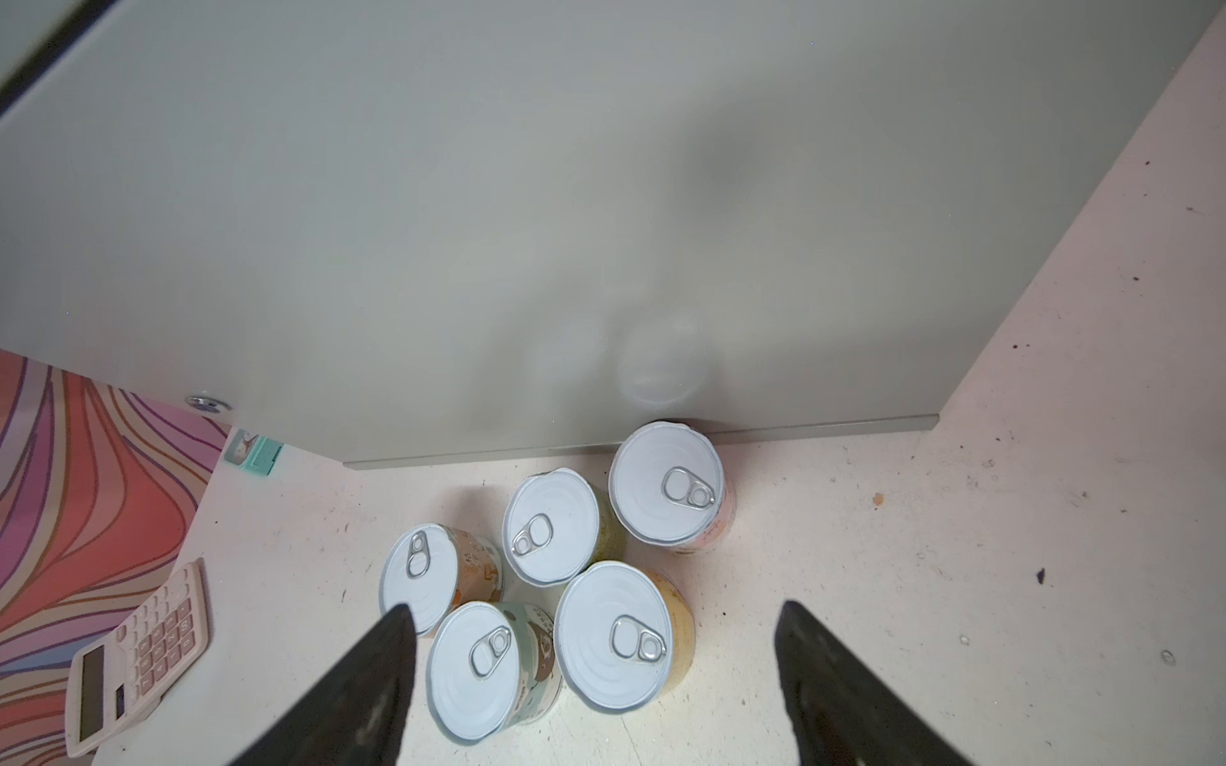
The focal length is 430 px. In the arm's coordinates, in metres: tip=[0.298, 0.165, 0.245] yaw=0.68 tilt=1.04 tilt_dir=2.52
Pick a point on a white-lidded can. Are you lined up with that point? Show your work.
White-lidded can: pixel (670, 488)
Where the gripper would land if it went straight down: (730, 633)
Gap right in the image: about -0.015 m
Gap up in the image: about 0.075 m
Image right, in the arm's axes = (cos(yaw), sin(yaw)) = (cos(0.68), sin(0.68)) = (0.778, 0.629)
Image up, in the arm's axes = (-sin(yaw), cos(yaw)) = (-0.629, 0.778)
Move = gap right * image right + gap up * image up = -0.015 * (0.778, 0.629) + 0.075 * (-0.629, 0.778) = (-0.059, 0.049) m
Target = tip + move = (0.298, 0.165) + (-0.059, 0.049) = (0.239, 0.214) m
Length of the move = sqrt((-0.059)^2 + 0.049^2) = 0.077 m
Lined up (within 0.02 m)? 0.077 >= 0.02, so no
